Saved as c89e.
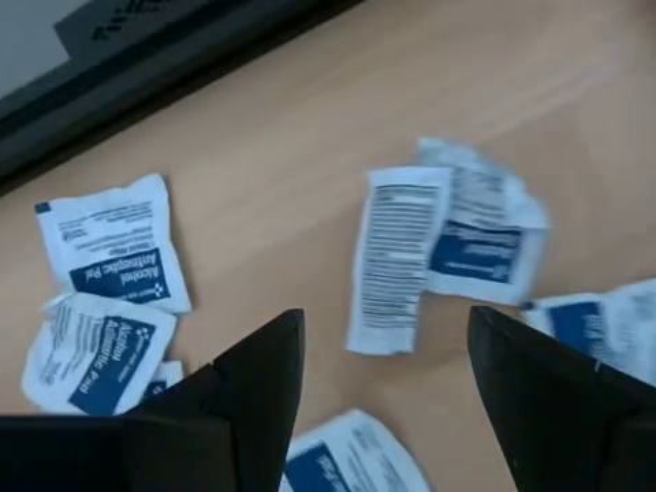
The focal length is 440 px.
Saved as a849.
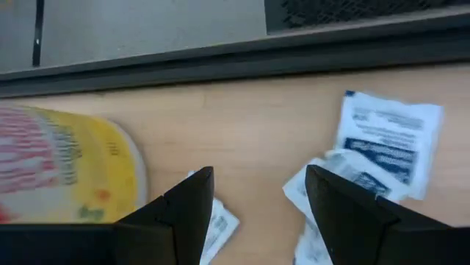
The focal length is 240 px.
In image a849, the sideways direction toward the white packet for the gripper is right.
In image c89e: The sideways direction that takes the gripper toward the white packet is left.
